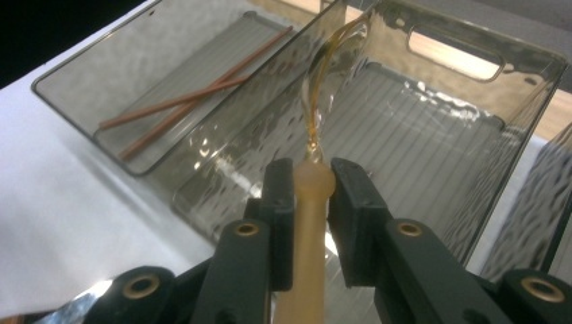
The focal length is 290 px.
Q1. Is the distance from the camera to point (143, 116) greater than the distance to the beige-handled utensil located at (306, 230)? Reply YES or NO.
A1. YES

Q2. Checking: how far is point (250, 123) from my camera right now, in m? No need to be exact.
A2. 0.25 metres

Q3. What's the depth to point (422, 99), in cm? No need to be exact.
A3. 30 centimetres

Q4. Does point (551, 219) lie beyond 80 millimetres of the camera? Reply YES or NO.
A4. YES

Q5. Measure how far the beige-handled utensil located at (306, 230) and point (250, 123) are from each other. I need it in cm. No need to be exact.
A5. 17 centimetres

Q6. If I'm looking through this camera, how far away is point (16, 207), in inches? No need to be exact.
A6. 11 inches

